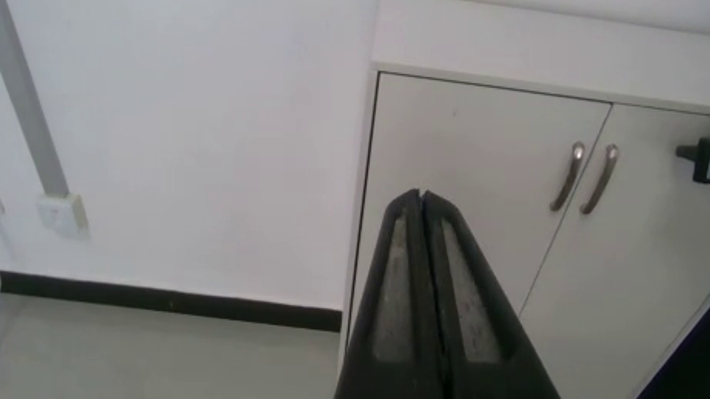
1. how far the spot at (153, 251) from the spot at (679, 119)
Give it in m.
Around 0.936 meters.
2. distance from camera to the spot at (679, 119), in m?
The spot at (679, 119) sits about 0.498 meters away.
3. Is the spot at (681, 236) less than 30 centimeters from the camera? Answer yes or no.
no
